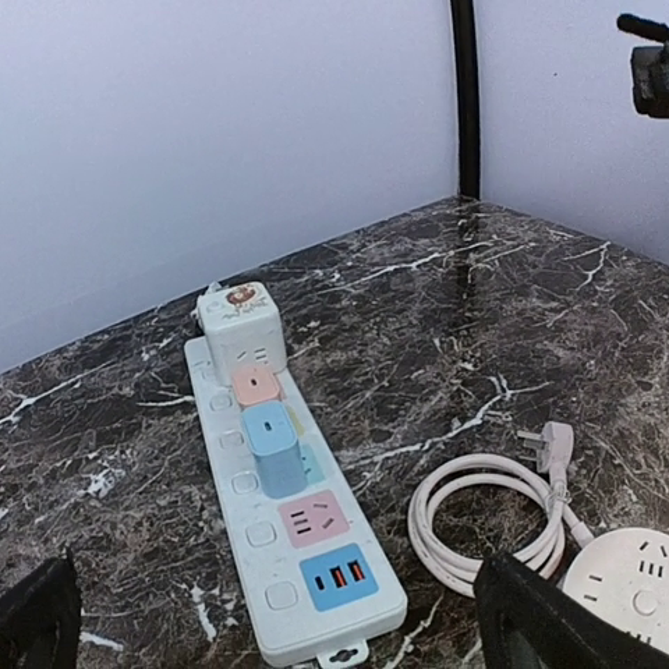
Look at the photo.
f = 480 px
Find the left/right offset of the white power strip located at (x=319, y=584) relative to the tips of the gripper.
Answer: right 2.1 centimetres
How far must the jaws travel forward to reach the level of the white power strip located at (x=319, y=584)?
Answer: ~9.1 centimetres
